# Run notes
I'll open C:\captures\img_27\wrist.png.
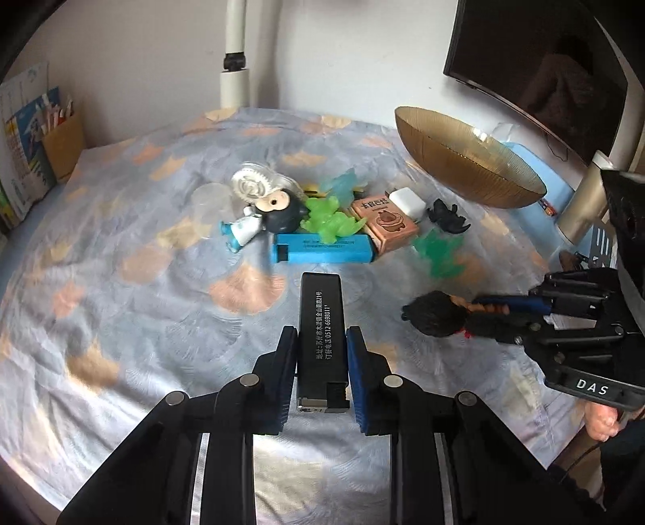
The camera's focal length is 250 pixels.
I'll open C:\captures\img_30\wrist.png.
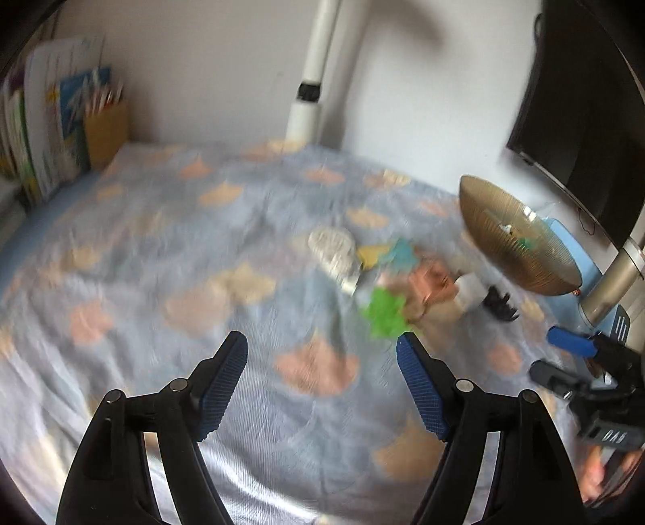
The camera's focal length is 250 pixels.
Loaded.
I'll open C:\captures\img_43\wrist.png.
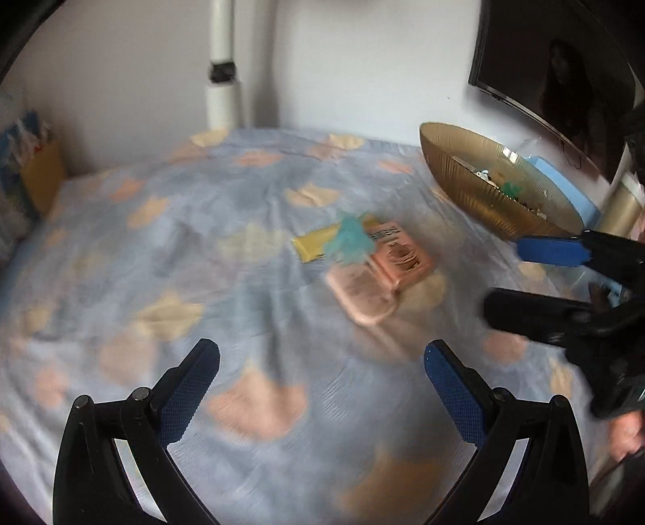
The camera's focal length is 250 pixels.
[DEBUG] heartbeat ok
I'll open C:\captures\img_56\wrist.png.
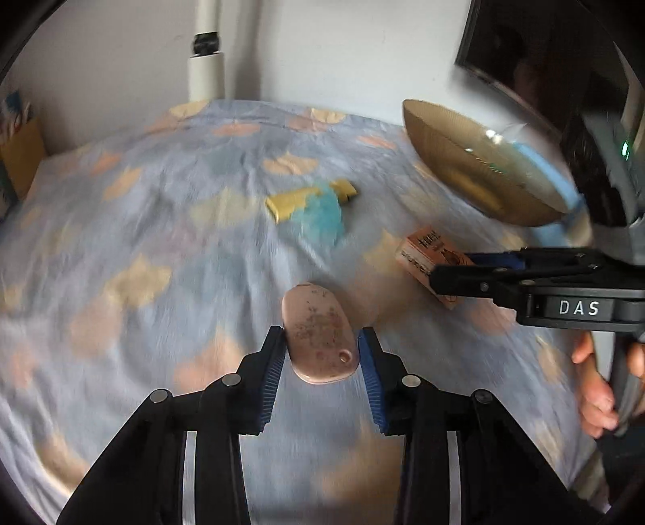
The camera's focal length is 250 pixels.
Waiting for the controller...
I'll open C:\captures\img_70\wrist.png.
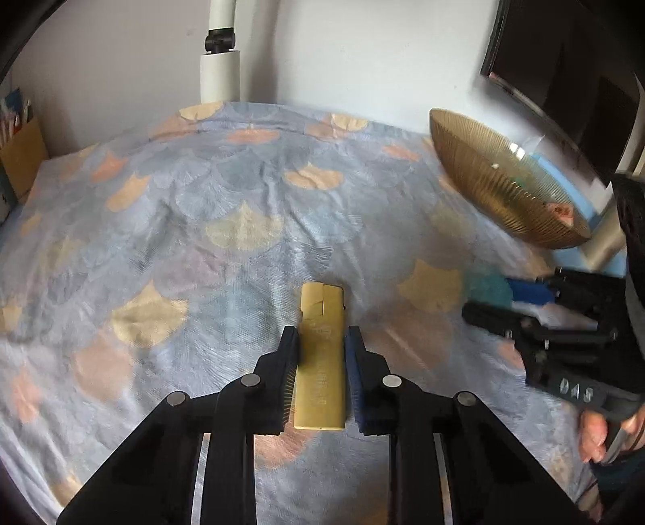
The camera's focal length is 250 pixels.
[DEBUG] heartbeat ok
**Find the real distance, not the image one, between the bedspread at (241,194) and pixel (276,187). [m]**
0.031 m

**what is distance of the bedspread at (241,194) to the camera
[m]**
0.191 m

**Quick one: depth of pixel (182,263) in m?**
0.145 m

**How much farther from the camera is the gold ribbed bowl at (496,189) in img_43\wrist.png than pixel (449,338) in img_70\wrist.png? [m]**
0.029 m

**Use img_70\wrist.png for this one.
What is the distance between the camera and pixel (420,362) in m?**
0.128 m

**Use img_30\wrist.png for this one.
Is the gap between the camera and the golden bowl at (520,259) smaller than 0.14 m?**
nope

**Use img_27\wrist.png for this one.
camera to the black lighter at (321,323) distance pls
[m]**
0.121 m

